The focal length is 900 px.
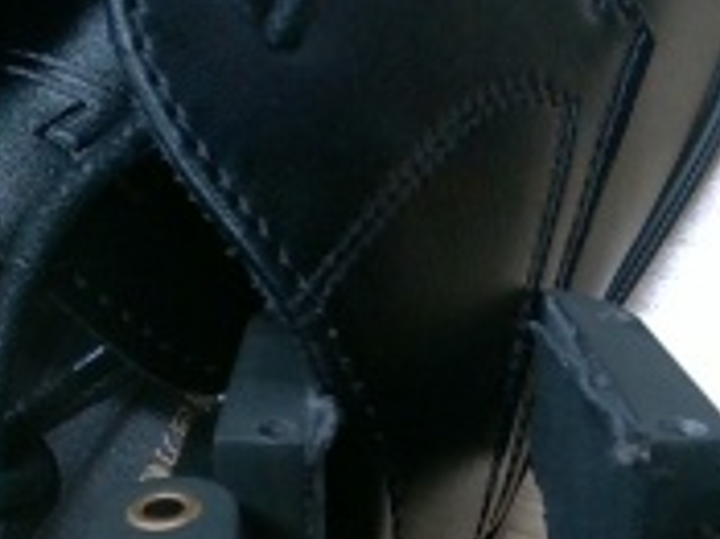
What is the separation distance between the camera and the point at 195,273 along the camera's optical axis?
8.3 centimetres

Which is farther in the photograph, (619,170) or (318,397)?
(619,170)

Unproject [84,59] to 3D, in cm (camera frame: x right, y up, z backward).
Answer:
(-2.3, 1.7, -7.4)

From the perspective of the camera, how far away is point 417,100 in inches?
3.21

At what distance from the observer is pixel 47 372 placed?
80 mm

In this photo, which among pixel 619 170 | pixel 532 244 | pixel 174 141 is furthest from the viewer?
pixel 619 170

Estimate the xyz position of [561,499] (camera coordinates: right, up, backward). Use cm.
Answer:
(2.0, -2.3, -8.8)

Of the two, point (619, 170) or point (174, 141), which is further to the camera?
point (619, 170)

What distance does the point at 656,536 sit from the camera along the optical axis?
2.86 inches

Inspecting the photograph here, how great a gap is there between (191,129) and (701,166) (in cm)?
11.5

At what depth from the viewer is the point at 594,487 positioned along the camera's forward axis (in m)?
0.079

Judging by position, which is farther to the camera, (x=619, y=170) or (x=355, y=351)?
(x=619, y=170)

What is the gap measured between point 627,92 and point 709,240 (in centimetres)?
5.3

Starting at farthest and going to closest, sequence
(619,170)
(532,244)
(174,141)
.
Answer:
(619,170) > (532,244) > (174,141)

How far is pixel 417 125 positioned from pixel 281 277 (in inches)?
0.79

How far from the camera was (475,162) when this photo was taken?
3.44 inches

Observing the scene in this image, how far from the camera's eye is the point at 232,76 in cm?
7.1

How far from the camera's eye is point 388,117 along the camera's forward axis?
7.9 centimetres

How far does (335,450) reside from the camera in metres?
0.079

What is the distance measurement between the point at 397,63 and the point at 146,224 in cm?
2.6

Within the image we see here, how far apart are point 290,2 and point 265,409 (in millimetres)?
34

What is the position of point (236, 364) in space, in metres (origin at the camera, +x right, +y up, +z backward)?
(-0.011, -0.009, -0.081)
